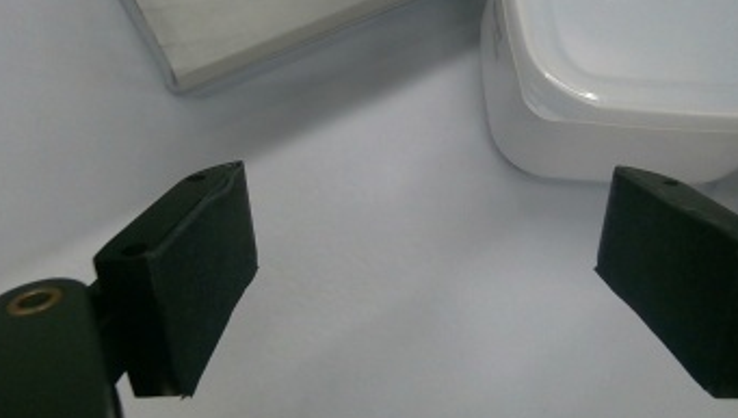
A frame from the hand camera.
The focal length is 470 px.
What is the depth value of the spot at (94, 107)?
1) 15.4 centimetres 2) 11.0 centimetres 3) 7.8 centimetres 4) 21.7 centimetres
4
In this picture, how far from the camera is the spot at (109, 154)?
1) 20.7 centimetres 2) 11.7 centimetres
1
Range to the spot at (57, 53)?
1) 22.8 centimetres 2) 11.2 centimetres
1
What's the straight distance from the spot at (94, 107) over to the spot at (317, 213)?
1) 5.6 centimetres 2) 16.1 centimetres 3) 8.0 centimetres 4) 11.4 centimetres
4
Distance of the spot at (496, 18) from the lens?
1) 4.1 centimetres 2) 8.8 centimetres 3) 1.9 centimetres 4) 19.0 centimetres
4
From the viewpoint of this shot, is the spot at (366, 334) under 7 centimetres away?
1) No 2) Yes
1
How far is it from the spot at (496, 18) over to the spot at (280, 254)?
1) 13.1 centimetres 2) 22.6 centimetres
1
Distance of the spot at (317, 213) from the lens?
1) 9.9 centimetres 2) 7.0 centimetres 3) 14.1 centimetres 4) 19.9 centimetres
4
